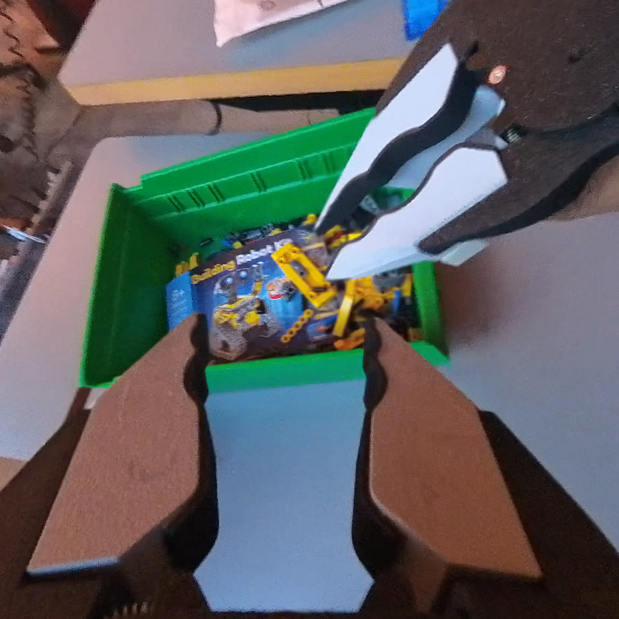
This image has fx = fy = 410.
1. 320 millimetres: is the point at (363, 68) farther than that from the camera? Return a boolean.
true
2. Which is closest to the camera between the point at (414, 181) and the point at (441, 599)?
the point at (441, 599)
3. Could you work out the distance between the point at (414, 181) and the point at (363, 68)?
about 256 millimetres
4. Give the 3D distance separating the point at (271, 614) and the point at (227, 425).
about 356 millimetres
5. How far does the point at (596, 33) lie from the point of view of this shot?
about 137 millimetres
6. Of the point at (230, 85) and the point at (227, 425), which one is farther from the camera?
the point at (230, 85)
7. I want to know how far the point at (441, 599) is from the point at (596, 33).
about 159 millimetres
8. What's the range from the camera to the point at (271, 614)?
about 48 millimetres
